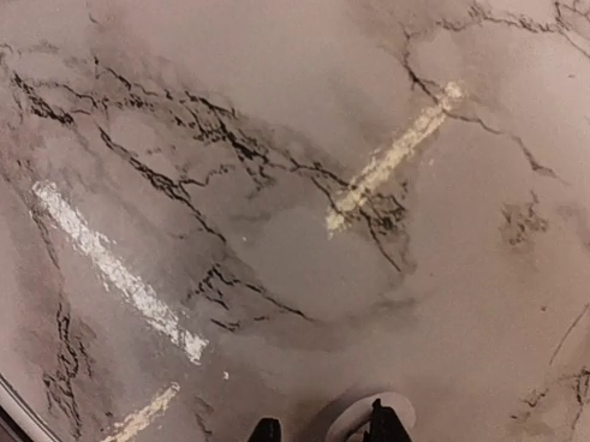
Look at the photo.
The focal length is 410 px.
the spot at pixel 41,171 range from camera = 105 mm
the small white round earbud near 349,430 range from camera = 101 mm
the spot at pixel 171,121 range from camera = 106 mm
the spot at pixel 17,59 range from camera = 106 mm
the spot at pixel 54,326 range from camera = 104 mm
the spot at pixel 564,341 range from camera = 106 mm
